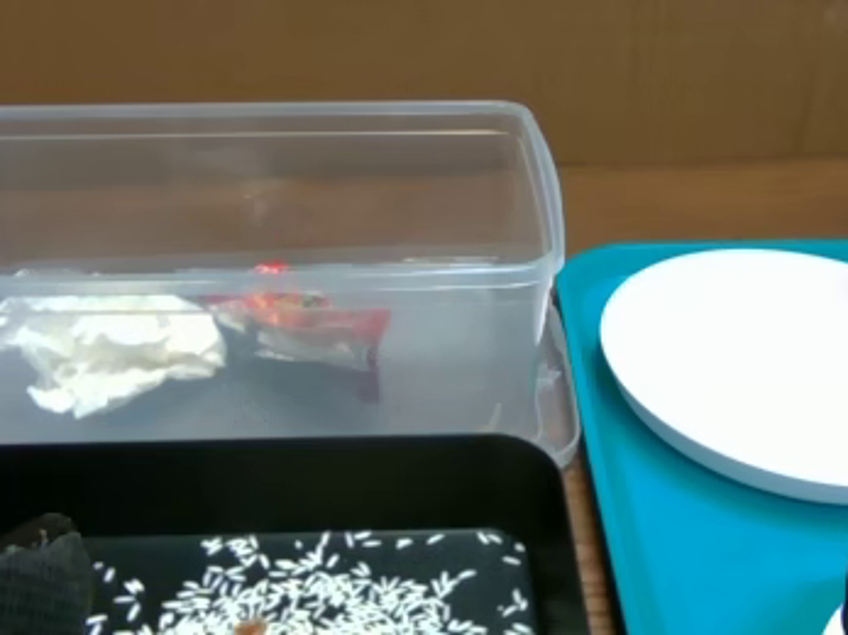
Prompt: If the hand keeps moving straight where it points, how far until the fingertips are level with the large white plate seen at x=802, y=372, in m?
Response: 0.254 meters

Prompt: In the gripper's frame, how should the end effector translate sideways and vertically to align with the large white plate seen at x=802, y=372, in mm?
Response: right by 161 millimeters; down by 137 millimeters

